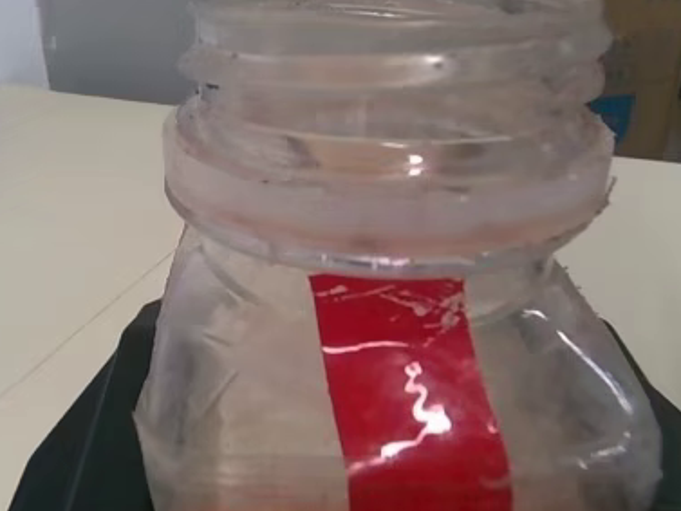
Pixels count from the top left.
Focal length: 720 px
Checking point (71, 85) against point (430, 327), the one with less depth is point (430, 327).
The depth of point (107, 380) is 2.7 in.
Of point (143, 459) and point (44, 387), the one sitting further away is point (44, 387).
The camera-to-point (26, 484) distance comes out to 2.5 in.
